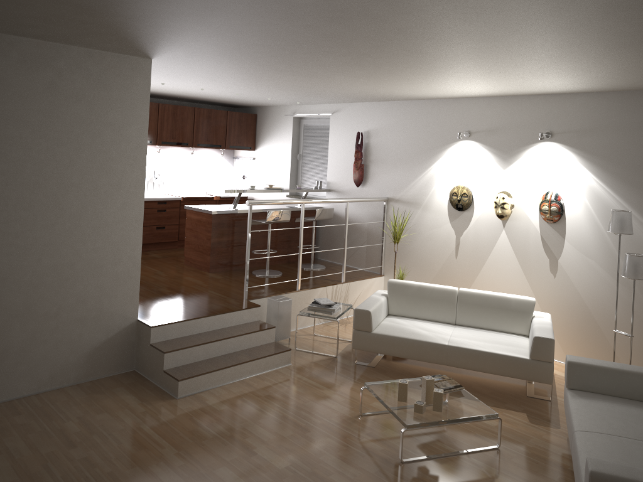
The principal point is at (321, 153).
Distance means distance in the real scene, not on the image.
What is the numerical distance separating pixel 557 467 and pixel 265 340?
2720mm

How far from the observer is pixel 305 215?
26.6 ft

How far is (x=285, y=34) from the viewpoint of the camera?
365cm

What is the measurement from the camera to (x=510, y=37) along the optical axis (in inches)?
133

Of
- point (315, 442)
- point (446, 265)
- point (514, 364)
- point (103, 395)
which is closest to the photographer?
point (315, 442)

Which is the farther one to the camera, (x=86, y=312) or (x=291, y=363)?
(x=291, y=363)

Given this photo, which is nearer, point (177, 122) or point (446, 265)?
point (446, 265)

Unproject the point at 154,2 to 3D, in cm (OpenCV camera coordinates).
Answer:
(-91, -82, 302)

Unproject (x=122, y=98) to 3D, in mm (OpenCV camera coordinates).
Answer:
(-1735, -472, 4786)

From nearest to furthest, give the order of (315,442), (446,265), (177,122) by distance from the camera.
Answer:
(315,442), (446,265), (177,122)

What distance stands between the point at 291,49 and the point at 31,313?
9.54 ft

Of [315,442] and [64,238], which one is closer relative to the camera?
[315,442]

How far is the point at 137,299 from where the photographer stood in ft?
16.2

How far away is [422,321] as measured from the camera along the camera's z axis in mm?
5552

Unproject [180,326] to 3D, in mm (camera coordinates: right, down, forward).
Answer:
(-1276, 1566, 4977)

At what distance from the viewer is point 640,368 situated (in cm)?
402

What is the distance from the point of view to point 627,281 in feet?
17.3

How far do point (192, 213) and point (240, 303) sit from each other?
203 centimetres

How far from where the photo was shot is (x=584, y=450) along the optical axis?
318 cm

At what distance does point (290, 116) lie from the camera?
29.2 feet

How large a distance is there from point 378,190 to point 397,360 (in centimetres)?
255

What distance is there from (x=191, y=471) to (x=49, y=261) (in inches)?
79.8

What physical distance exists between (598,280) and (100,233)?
4.74m
